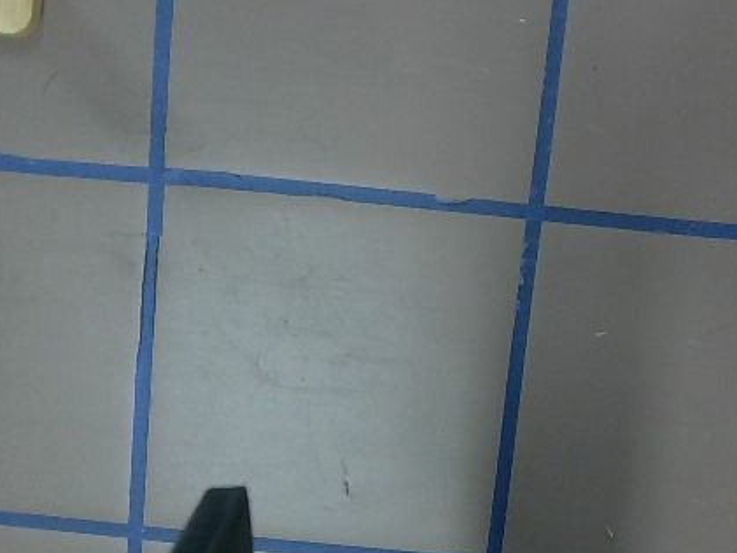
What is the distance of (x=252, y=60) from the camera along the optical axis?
52.3cm

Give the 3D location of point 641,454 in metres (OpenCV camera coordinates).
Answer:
(0.178, 0.116, 0.516)

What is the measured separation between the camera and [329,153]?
0.52 meters

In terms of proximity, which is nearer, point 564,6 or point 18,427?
point 564,6

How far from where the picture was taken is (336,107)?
1.709 ft

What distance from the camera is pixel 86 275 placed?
53.5 cm

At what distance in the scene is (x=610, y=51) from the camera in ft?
1.67

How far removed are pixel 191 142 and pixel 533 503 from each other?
1.051 ft

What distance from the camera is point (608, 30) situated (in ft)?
1.67

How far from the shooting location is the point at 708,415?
512 mm

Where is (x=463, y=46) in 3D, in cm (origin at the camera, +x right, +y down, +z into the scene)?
(6.0, -14.5, 51.4)

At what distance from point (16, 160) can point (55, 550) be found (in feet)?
0.84

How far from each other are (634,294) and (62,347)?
371 mm

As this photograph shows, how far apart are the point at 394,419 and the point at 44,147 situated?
0.924 ft

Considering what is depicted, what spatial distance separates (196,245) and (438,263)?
0.15m

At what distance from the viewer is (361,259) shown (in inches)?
20.62

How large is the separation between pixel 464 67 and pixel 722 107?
0.542 ft

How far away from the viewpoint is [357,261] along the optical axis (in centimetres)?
52.4

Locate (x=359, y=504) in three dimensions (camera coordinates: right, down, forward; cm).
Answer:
(-0.6, 15.0, 53.0)
